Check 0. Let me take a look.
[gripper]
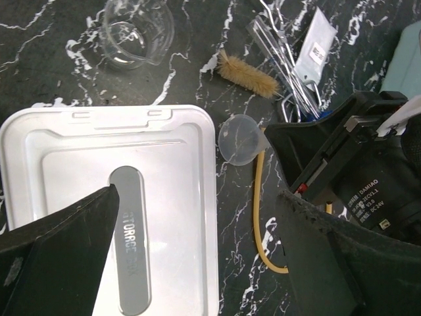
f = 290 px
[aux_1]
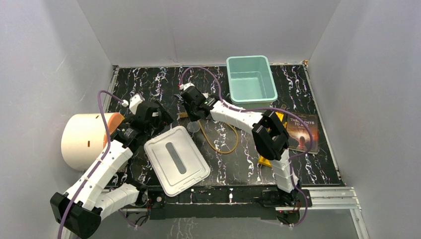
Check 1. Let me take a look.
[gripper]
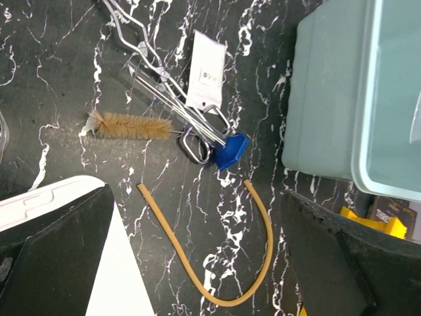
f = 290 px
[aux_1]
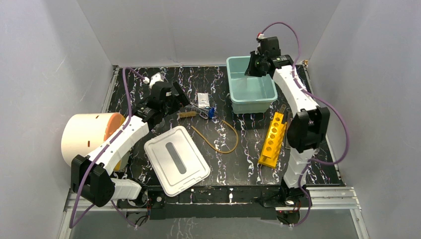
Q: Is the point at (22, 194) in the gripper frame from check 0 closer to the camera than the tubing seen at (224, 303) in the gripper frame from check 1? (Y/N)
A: Y
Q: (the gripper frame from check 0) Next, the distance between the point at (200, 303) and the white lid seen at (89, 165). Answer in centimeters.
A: 22.1
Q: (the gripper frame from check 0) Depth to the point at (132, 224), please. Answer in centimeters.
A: 30.0
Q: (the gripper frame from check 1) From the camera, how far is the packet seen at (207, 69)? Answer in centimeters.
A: 36.9
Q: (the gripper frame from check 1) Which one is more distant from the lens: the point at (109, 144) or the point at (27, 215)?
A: point at (109, 144)
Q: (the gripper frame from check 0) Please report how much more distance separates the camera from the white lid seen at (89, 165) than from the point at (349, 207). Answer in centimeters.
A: 6.3
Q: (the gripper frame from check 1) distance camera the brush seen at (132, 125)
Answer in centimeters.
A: 30.2
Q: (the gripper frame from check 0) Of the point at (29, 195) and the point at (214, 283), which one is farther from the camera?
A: point at (214, 283)
